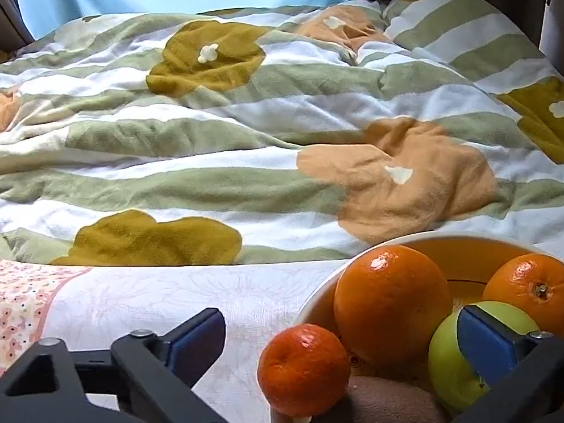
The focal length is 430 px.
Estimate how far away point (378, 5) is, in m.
1.064
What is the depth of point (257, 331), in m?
0.240
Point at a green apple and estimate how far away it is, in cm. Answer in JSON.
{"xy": [459, 385], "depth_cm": 16.3}
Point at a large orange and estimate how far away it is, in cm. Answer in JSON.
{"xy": [393, 295], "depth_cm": 19.5}
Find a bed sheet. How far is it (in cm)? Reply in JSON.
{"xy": [282, 134], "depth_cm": 66.7}
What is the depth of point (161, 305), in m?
0.251
